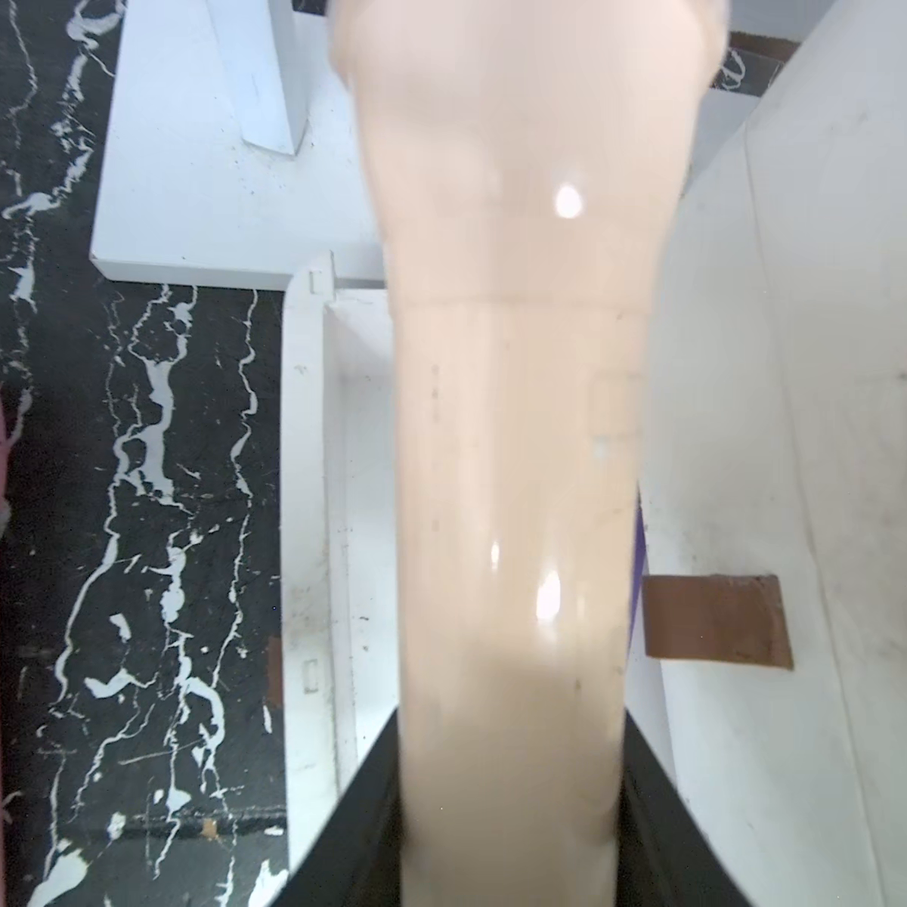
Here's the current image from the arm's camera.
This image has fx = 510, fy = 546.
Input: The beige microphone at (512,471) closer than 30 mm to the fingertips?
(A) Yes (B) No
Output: B
